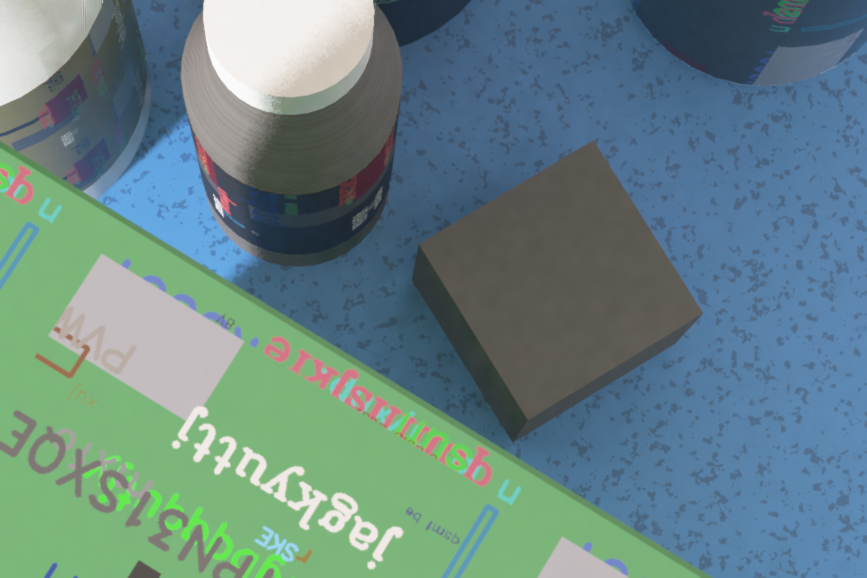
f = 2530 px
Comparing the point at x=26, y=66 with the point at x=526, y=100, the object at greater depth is the point at x=526, y=100.
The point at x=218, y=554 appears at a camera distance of 28 cm.
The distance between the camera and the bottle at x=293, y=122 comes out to 46 cm.
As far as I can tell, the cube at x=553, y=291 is 53 cm from the camera.
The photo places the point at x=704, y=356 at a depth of 57 cm.
